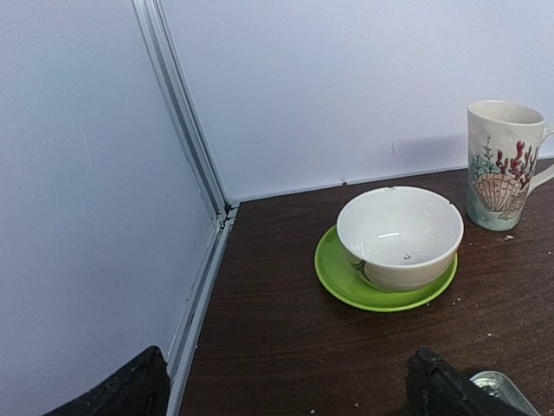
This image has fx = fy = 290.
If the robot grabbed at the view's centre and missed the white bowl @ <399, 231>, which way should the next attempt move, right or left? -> Right.
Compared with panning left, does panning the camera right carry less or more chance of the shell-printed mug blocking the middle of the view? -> More.
